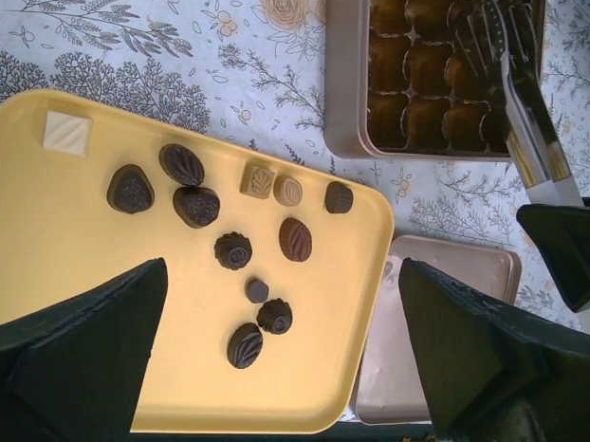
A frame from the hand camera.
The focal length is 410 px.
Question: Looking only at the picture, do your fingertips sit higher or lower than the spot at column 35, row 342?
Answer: higher

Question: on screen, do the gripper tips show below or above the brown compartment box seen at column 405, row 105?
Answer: below

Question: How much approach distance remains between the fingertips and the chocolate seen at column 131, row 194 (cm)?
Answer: 10.5 centimetres

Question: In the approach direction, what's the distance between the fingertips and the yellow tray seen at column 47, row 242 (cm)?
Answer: 7.9 centimetres

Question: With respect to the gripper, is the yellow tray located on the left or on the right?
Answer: left

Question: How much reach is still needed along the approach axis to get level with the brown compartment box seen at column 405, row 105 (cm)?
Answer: 19.2 centimetres

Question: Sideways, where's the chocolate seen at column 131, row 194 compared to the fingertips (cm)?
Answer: left 10.5 centimetres

